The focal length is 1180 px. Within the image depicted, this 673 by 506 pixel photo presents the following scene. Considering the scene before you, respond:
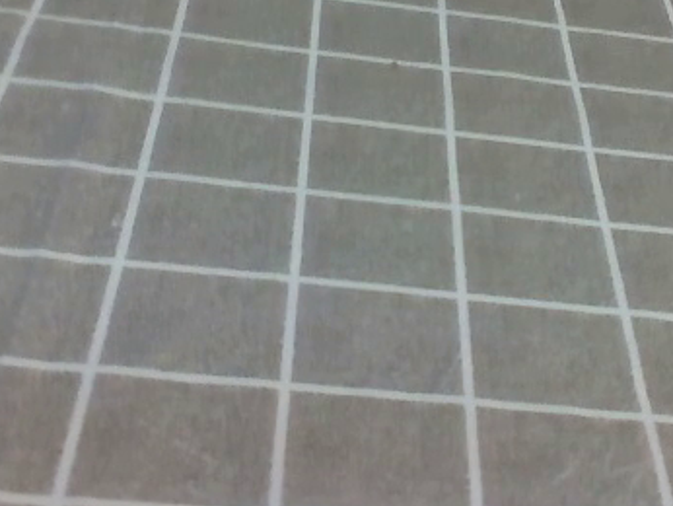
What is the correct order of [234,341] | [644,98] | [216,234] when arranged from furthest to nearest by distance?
[644,98]
[216,234]
[234,341]

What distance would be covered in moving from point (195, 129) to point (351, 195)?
0.06 metres

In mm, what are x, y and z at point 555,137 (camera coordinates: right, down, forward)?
(75, -40, 399)

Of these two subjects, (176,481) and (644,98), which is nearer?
(176,481)

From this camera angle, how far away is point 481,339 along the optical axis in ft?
1.07

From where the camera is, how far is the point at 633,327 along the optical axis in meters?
0.34

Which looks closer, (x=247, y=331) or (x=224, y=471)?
(x=224, y=471)

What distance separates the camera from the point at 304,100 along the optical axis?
39.5 cm

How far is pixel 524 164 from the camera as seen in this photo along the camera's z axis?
38.5 centimetres

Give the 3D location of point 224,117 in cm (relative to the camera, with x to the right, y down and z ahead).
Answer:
(-3.6, -4.4, 38.3)

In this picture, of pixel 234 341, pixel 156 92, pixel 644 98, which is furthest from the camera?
pixel 644 98

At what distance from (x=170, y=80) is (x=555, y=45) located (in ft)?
0.48

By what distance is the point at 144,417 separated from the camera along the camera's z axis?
0.962 feet

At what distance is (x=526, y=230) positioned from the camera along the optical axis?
0.36m

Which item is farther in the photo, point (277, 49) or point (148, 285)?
point (277, 49)

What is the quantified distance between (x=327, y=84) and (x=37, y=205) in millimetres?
111

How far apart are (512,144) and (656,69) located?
0.08 metres

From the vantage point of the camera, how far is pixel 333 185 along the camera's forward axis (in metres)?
0.37

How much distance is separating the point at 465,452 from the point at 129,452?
8.2 cm

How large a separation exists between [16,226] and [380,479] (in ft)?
0.41

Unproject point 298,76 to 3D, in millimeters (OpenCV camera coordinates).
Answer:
(-13, -61, 405)

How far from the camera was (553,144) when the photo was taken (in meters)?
0.40

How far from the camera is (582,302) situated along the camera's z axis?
34.2cm
